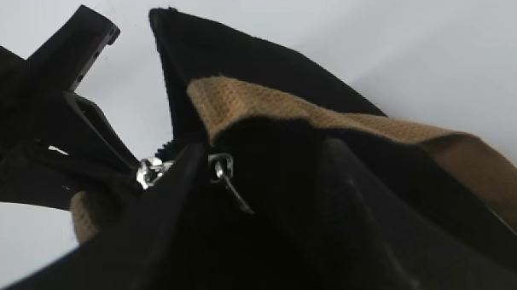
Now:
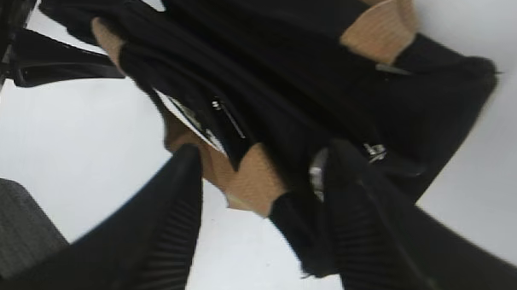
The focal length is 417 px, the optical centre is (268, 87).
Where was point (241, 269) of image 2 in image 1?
out of view
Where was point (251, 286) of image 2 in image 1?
out of view
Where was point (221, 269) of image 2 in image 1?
out of view
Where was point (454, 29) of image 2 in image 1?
out of view
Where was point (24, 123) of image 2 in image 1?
[24, 218]
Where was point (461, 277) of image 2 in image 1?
on the gripper
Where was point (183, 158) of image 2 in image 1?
on the gripper
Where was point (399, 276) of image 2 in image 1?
on the gripper
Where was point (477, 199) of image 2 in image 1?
out of view
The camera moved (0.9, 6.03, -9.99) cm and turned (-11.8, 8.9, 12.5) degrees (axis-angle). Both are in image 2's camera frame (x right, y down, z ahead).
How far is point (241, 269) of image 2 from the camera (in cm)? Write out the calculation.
Match in image 1: out of view, so can't triangulate
Estimated depth: about 38.6 cm
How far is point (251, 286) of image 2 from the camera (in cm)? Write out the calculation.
Match in image 1: out of view, so can't triangulate
Estimated depth: about 38.2 cm
